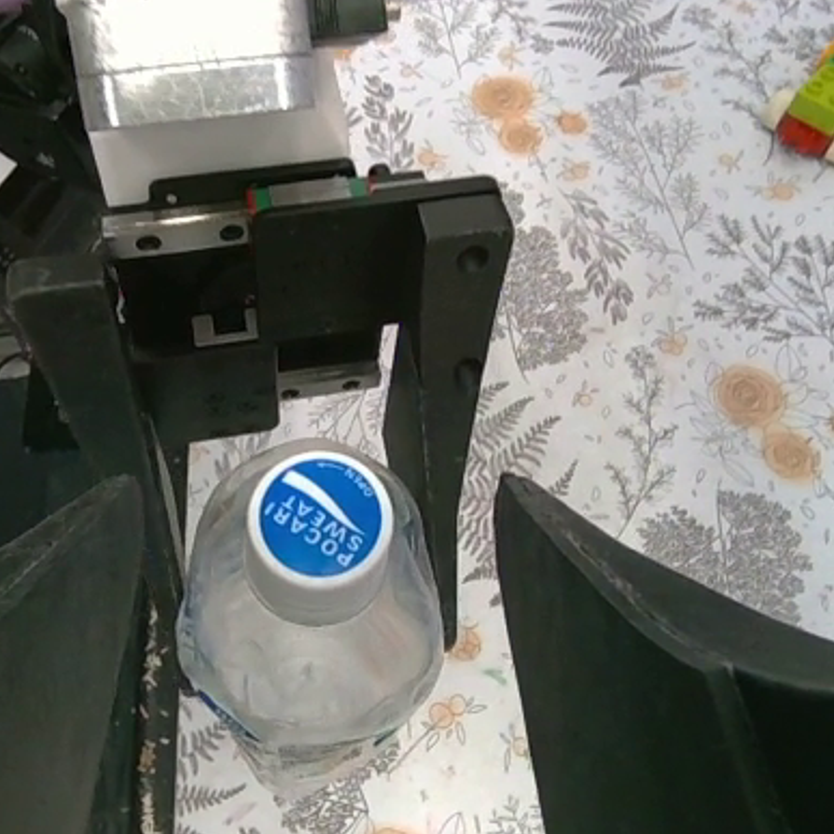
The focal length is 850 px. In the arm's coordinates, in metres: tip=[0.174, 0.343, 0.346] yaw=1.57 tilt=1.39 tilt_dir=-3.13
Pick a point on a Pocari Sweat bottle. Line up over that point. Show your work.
Pocari Sweat bottle: pixel (309, 626)
Spot straight below the gripper: (330, 532)
Gap right in the picture ≈ -0.008 m
Gap up in the picture ≈ -0.012 m
Picture right, in the arm's axes = (cos(yaw), sin(yaw)) = (cos(1.57), sin(1.57)) = (0.001, 1.000)
Picture up, in the arm's axes = (-sin(yaw), cos(yaw)) = (-1.000, 0.001)
Move = gap right * picture right + gap up * picture up = -0.008 * (0.001, 1.000) + (-0.012) * (-1.000, 0.001) = (0.012, -0.008) m
Goal = tip + move = (0.174, 0.343) + (0.012, -0.008) = (0.186, 0.335) m
Length of the move = sqrt(0.012^2 + (-0.008)^2) = 0.014 m
Lined up already (within 0.02 m)? 0.014 < 0.02, so yes
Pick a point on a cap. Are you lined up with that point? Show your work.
Cap: pixel (317, 507)
Spot straight below the gripper: (330, 532)
Gap right in the picture ≈ -0.003 m
Gap up in the picture ≈ 0.005 m
Picture right, in the arm's axes = (cos(yaw), sin(yaw)) = (cos(1.57), sin(1.57)) = (0.001, 1.000)
Picture up, in the arm's axes = (-sin(yaw), cos(yaw)) = (-1.000, 0.001)
Move = gap right * picture right + gap up * picture up = -0.003 * (0.001, 1.000) + 0.005 * (-1.000, 0.001) = (-0.005, -0.003) m
Goal = tip + move = (0.174, 0.343) + (-0.005, -0.003) = (0.169, 0.340) m
Length of the move = sqrt((-0.005)^2 + (-0.003)^2) = 0.006 m
Lined up (within 0.02 m)? 0.006 < 0.02, so yes
